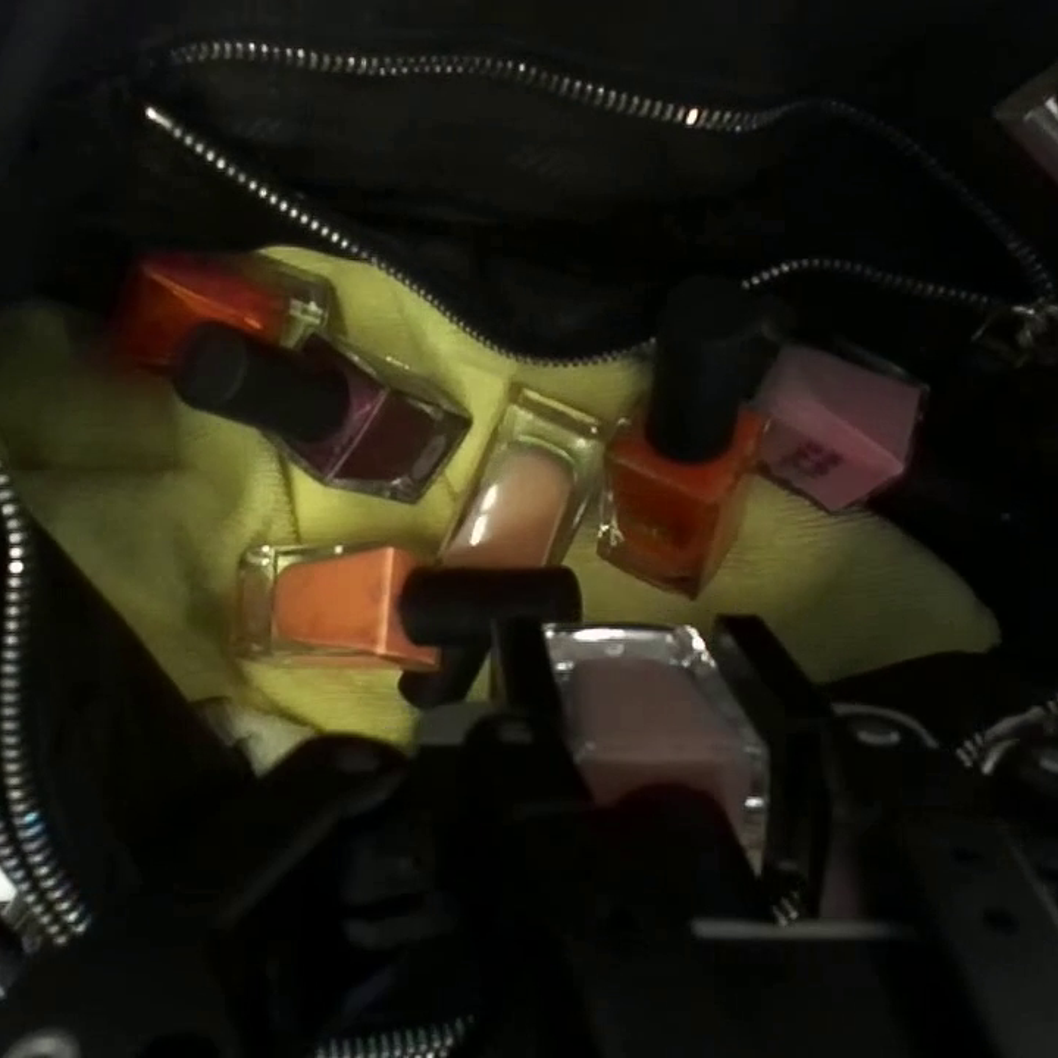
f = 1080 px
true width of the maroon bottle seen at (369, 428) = 3 cm
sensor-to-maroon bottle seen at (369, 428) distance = 23 cm
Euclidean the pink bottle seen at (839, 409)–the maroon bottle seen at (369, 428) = 10 cm
